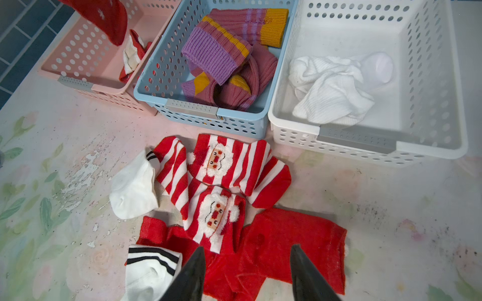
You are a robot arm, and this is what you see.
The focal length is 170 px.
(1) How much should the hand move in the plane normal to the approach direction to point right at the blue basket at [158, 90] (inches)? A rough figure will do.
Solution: 6 left, 2 up
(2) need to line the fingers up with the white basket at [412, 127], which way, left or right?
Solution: right
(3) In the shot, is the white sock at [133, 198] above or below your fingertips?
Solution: above
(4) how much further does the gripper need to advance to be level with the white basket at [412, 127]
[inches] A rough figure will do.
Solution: 7
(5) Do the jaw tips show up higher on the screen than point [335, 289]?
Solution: yes
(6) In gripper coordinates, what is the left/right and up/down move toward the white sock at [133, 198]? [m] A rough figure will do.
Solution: 0.18 left, 0.09 down
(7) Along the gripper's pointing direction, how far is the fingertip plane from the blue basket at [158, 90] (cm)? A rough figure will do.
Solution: 25
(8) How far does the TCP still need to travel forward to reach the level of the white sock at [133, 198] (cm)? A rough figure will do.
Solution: 15
